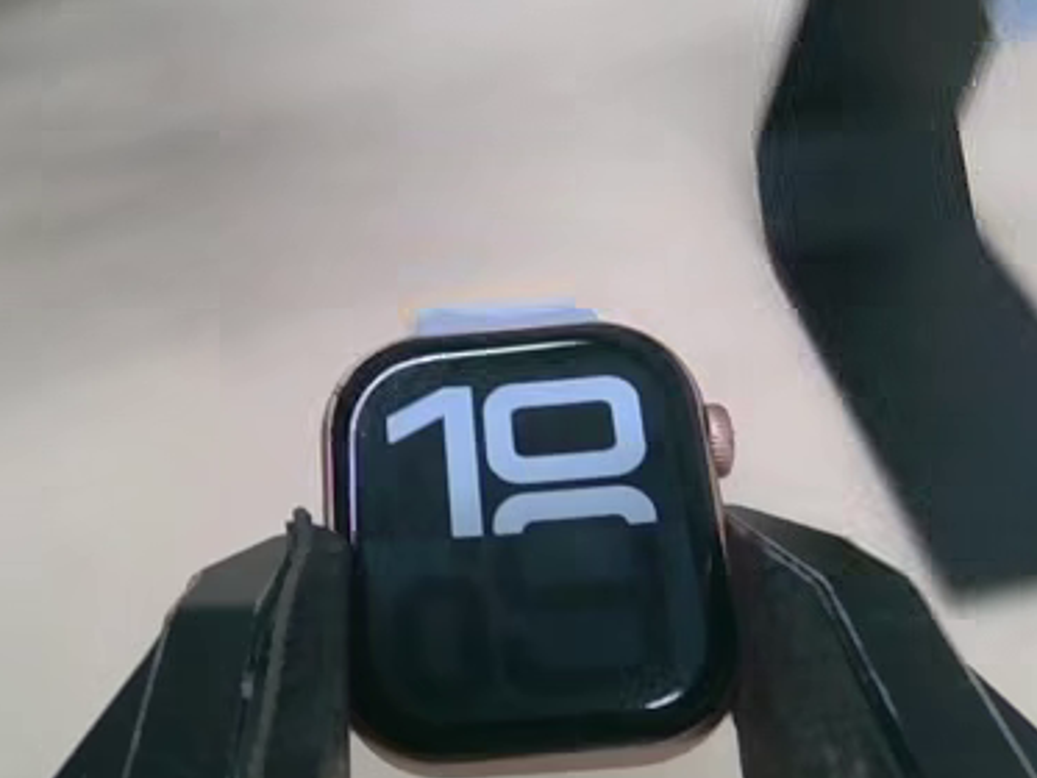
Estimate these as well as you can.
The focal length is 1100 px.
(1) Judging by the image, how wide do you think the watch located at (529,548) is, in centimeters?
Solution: 3.2 centimeters
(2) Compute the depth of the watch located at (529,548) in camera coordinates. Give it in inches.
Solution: 3.6 inches
